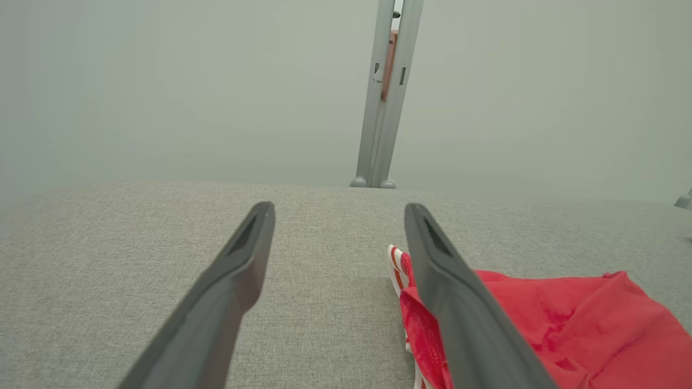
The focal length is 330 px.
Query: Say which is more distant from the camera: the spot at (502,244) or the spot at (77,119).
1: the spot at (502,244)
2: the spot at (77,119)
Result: 2
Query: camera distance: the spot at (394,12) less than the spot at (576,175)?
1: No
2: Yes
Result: 2
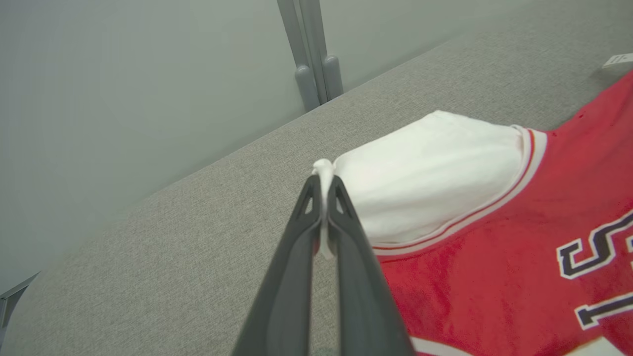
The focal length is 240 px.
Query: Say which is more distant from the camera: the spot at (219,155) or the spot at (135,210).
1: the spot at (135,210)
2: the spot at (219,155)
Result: 2
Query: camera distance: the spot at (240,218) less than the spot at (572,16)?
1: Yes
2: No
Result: 1
